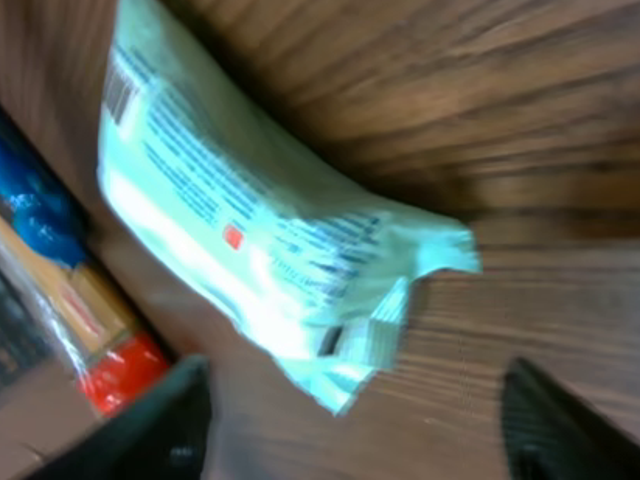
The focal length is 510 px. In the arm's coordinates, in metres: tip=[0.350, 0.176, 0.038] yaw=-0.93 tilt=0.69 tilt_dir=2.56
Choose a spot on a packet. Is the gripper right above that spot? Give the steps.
Packet: pixel (305, 253)
Where the gripper would land: (464, 257)
Error right in the picture ≈ -0.025 m
Error up in the picture ≈ 0.007 m
Picture right, in the arm's axes = (cos(yaw), sin(yaw)) = (cos(-0.93), sin(-0.93)) = (0.598, -0.802)
Picture up, in the arm's axes = (-sin(yaw), cos(yaw)) = (0.802, 0.598)
Move = error right · picture right + error up · picture up = -0.025 · (0.598, -0.802) + 0.007 · (0.802, 0.598) = (-0.009, 0.024) m
New position = tip + move = (0.350, 0.176) + (-0.009, 0.024) = (0.341, 0.200) m
Distance to move = √((-0.009)² + 0.024²) = 0.026 m
Lined up (within 0.02 m)? 0.026 ≥ 0.02, so no
